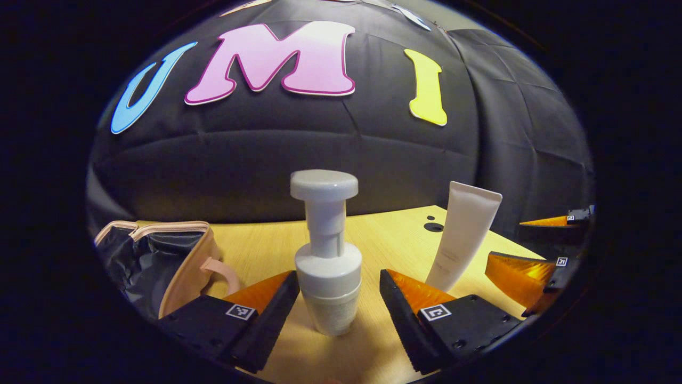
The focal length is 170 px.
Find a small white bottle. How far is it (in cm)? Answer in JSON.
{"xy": [327, 259], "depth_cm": 9.7}
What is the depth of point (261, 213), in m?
0.393
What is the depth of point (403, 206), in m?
0.519
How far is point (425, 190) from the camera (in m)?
0.514
